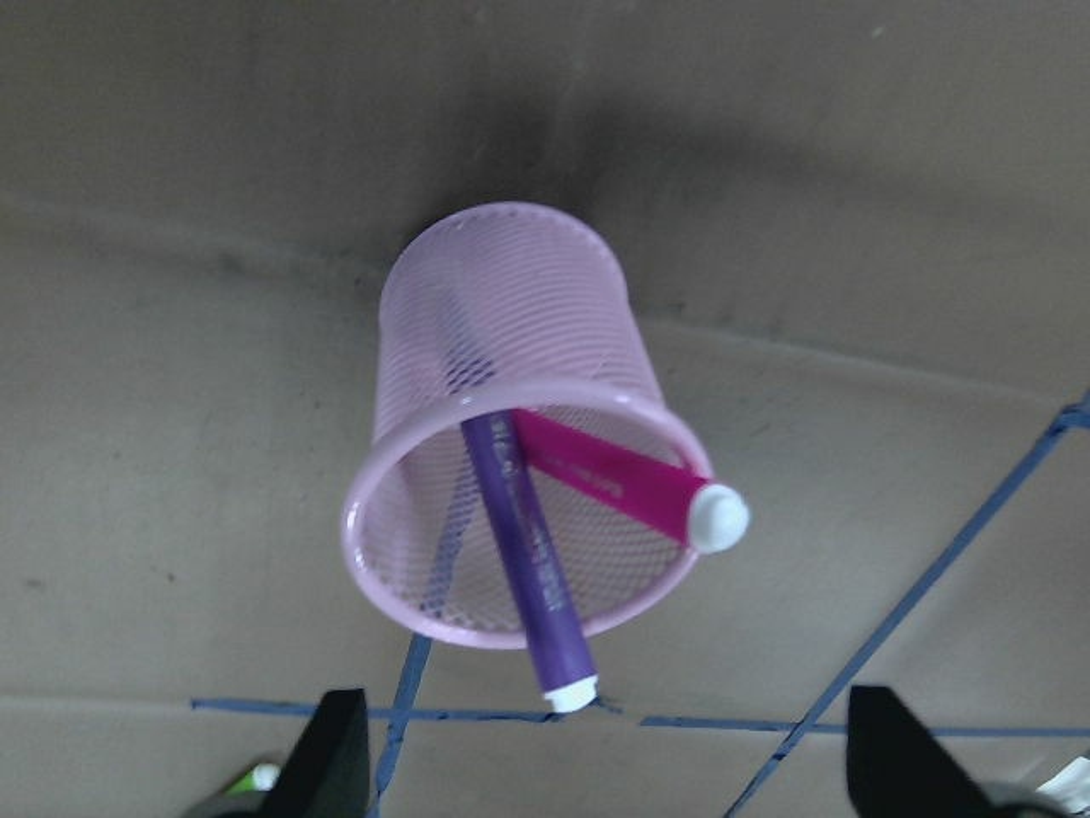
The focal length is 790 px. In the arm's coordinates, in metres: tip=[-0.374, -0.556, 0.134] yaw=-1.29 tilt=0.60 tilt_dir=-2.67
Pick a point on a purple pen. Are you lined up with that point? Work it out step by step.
Purple pen: pixel (566, 672)
Going straight down, the gripper lands at: (566, 489)
Offset right in the image ≈ -0.006 m
Offset up in the image ≈ -0.023 m
Image right, in the arm's axes = (cos(yaw), sin(yaw)) = (cos(-1.29), sin(-1.29)) = (0.277, -0.961)
Image up, in the arm's axes = (-sin(yaw), cos(yaw)) = (0.961, 0.277)
Move = offset right × image right + offset up × image up = -0.006 × (0.277, -0.961) + (-0.023) × (0.961, 0.277) = (-0.024, -0.001) m
Goal = tip + move = (-0.374, -0.556) + (-0.024, -0.001) = (-0.398, -0.557) m
Distance to move = √((-0.024)² + (-0.001)²) = 0.024 m
Lined up (within 0.02 m)? 0.024 ≥ 0.02, so no
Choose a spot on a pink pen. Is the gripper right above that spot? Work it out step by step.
Pink pen: pixel (694, 510)
Going straight down, the gripper lands at: (566, 489)
Offset right in the image ≈ 0.021 m
Offset up in the image ≈ 0.027 m, ignoring height (the point only appears below the landing spot because of the viewpoint)
Image right, in the arm's axes = (cos(yaw), sin(yaw)) = (cos(-1.29), sin(-1.29)) = (0.277, -0.961)
Image up, in the arm's axes = (-sin(yaw), cos(yaw)) = (0.961, 0.277)
Move = offset right × image right + offset up × image up = 0.021 × (0.277, -0.961) + 0.027 × (0.961, 0.277) = (0.032, -0.013) m
Goal = tip + move = (-0.374, -0.556) + (0.032, -0.013) = (-0.342, -0.569) m
Distance to move = √(0.032² + (-0.013)²) = 0.035 m
Lined up (within 0.02 m)? 0.035 ≥ 0.02, so no
